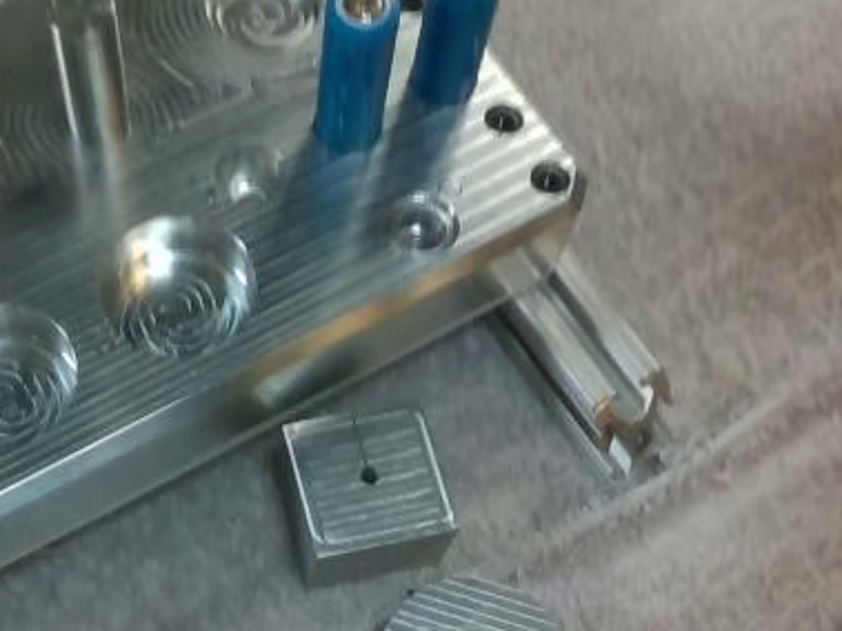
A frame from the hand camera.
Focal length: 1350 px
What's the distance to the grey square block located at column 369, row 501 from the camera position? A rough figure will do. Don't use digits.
Fourteen inches
